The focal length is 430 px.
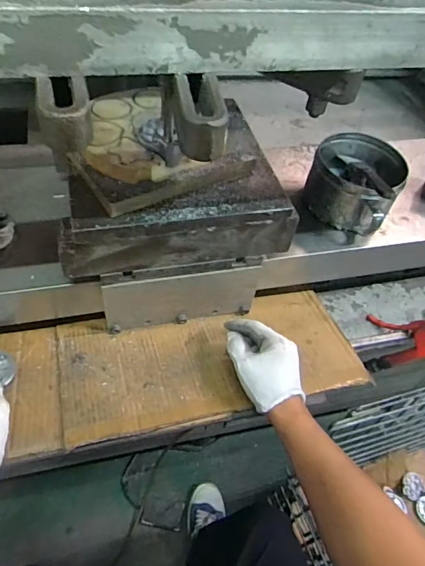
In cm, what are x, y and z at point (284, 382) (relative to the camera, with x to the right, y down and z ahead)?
(8.5, 11.8, 51.2)

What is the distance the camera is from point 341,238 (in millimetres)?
666

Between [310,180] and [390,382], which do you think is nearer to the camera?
[310,180]

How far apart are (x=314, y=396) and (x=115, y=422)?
25.3cm

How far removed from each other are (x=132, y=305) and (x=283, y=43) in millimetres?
375

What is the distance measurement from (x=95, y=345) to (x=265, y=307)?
26.4 cm

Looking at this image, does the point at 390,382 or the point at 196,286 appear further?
the point at 390,382

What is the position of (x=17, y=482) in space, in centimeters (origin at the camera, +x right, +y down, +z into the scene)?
(-51.0, 52.1, 112.3)

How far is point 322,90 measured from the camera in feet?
1.165

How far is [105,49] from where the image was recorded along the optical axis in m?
0.273

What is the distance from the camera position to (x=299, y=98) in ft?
3.811

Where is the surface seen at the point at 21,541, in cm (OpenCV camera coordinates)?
(-47.7, 64.7, 107.4)

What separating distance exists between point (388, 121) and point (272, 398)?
89.2cm

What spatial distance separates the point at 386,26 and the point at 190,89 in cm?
14.7

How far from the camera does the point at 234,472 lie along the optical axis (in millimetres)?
1244

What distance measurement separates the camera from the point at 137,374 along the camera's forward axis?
560 millimetres

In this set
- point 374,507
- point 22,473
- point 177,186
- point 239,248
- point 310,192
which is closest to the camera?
point 374,507

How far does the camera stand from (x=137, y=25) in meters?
0.267

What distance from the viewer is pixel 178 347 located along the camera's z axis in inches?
23.63

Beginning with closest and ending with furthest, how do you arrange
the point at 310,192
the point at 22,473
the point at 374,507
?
1. the point at 374,507
2. the point at 310,192
3. the point at 22,473

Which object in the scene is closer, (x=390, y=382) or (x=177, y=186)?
(x=177, y=186)

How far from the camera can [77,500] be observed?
114.1cm

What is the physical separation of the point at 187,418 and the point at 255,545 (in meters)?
0.337
